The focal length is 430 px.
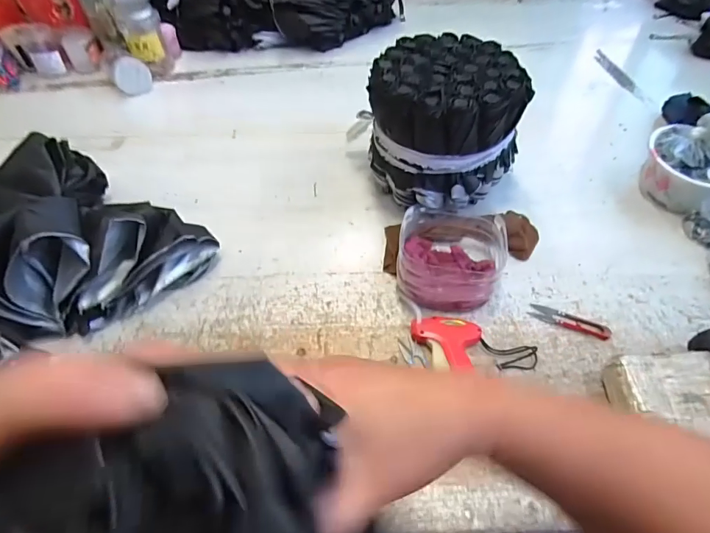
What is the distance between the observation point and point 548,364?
0.575m

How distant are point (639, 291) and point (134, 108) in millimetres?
1195

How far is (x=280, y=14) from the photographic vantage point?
1.222 m

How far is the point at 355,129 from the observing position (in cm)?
85.3

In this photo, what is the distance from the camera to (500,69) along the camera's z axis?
2.159 feet

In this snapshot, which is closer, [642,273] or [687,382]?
[687,382]

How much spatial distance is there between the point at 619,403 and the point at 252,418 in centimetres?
55.3

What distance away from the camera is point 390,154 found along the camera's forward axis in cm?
70.9

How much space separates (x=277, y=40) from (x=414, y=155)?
0.835 meters

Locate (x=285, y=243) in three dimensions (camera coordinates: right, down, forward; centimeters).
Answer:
(-11.9, -4.1, 76.1)

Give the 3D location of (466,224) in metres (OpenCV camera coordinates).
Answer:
(0.192, -0.071, 0.713)

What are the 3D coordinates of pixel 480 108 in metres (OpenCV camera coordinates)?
(0.183, -0.227, 0.597)

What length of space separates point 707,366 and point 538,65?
1004 mm

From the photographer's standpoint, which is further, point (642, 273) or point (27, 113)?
point (27, 113)

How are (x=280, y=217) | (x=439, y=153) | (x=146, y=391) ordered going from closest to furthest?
(x=146, y=391) → (x=439, y=153) → (x=280, y=217)

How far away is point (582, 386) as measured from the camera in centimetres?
54.8

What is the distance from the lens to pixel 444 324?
1.971ft

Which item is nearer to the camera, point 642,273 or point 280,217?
point 642,273

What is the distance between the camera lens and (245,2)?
1.209 meters

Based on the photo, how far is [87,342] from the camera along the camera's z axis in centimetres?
65.4

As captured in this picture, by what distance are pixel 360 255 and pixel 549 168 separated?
487 millimetres

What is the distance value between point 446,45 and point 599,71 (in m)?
0.649

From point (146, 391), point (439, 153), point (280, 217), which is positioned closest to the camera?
point (146, 391)
